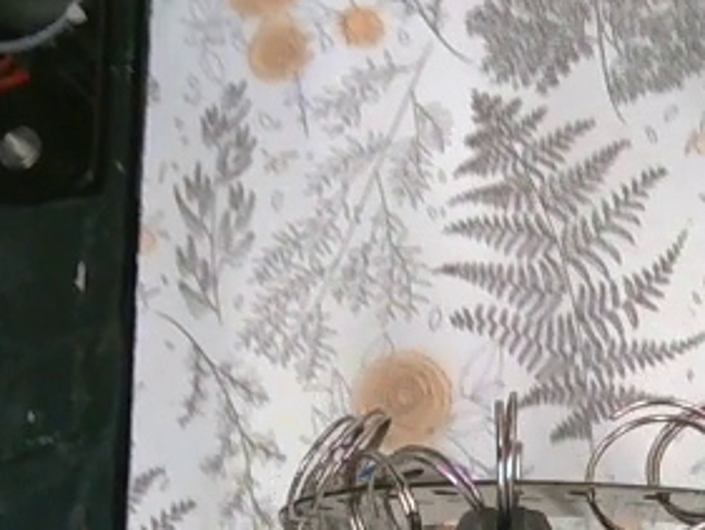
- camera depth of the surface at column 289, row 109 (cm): 45
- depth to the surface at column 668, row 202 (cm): 39
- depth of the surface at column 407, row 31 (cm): 45
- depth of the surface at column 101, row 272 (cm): 45
